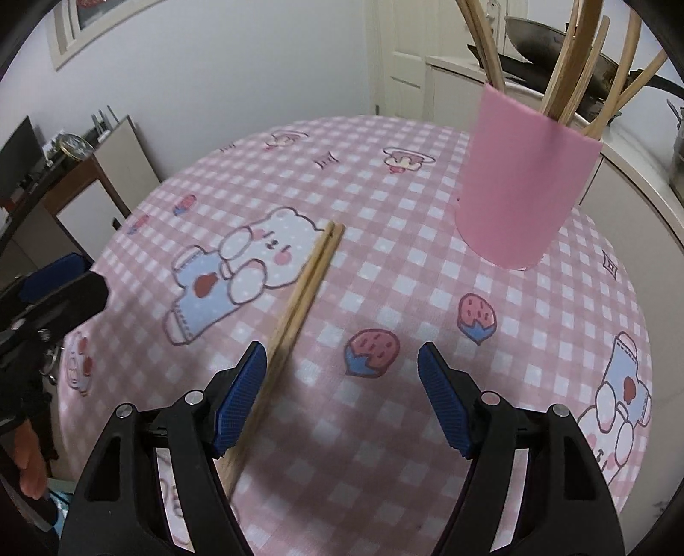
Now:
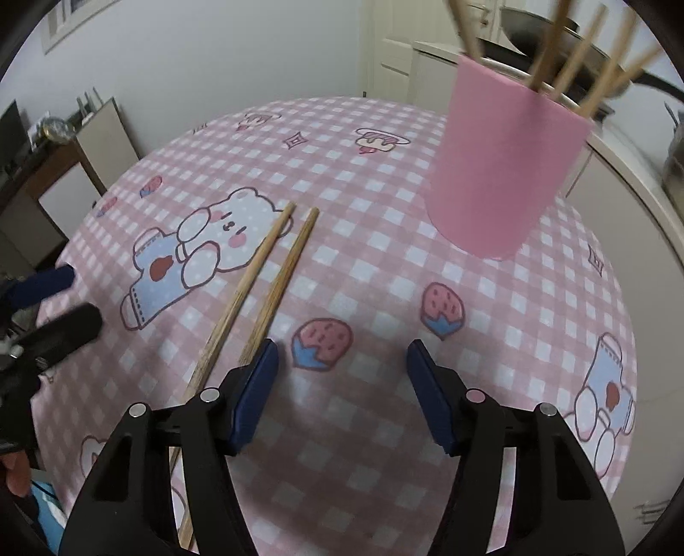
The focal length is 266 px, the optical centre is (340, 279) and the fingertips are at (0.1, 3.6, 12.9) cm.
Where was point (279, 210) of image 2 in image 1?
[320, 229]
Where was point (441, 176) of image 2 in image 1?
[468, 195]
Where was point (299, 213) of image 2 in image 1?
[339, 232]
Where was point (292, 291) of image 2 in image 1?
[341, 306]
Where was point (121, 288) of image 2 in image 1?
[163, 304]
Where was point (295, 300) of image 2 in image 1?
[344, 314]
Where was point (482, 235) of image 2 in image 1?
[508, 248]
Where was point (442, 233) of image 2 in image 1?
[472, 247]
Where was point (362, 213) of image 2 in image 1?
[399, 231]
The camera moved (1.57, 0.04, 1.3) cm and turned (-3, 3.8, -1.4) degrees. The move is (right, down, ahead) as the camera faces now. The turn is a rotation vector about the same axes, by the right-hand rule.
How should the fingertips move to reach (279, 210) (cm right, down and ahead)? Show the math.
In image 1: (320, 229)
Lens distortion: too large to triangulate
Depth by eye: about 17.4 cm
Right of the camera: about -4.2 cm
Down from the camera: about -4.7 cm
Offset = (right, down, depth) - fingertips = (-4.2, -4.7, 17.4) - (0.1, 3.6, 12.9) = (-4.3, -8.3, 4.5) cm
Between the fingers? no
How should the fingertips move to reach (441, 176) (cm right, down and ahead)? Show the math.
In image 1: (468, 195)
Lens distortion: too large to triangulate
Depth by eye: about 14.4 cm
Right of the camera: about 6.1 cm
Down from the camera: about -6.2 cm
Offset = (right, down, depth) - fingertips = (6.1, -6.2, 14.4) - (0.1, 3.6, 12.9) = (6.0, -9.8, 1.5) cm
Between the fingers? no
